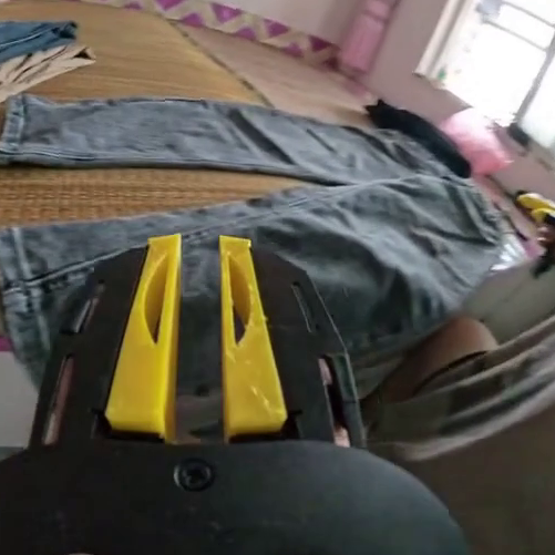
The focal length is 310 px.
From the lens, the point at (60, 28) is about 38.1 centimetres away.
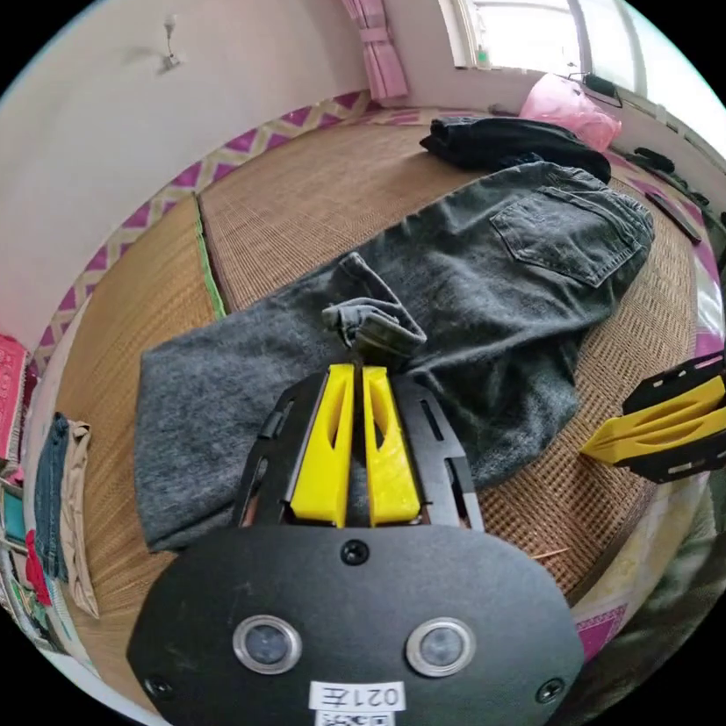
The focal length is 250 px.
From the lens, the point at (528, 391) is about 17.3 centimetres away.
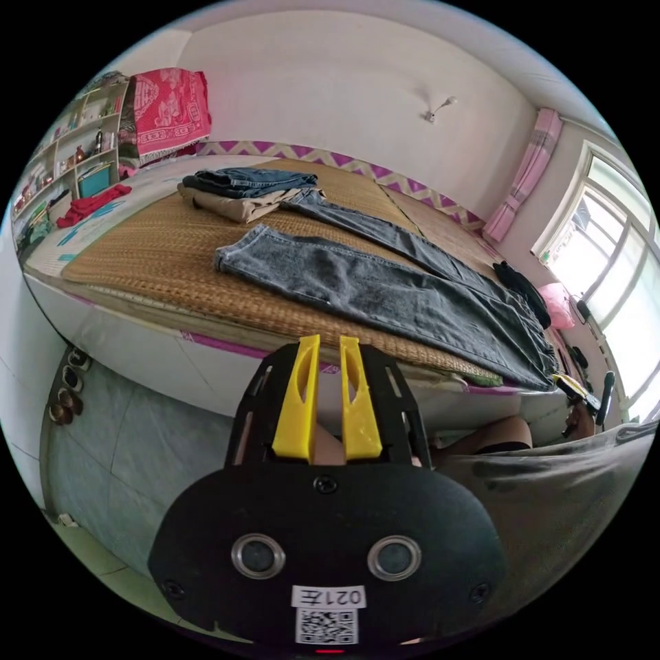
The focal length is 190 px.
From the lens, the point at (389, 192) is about 137.3 centimetres away.
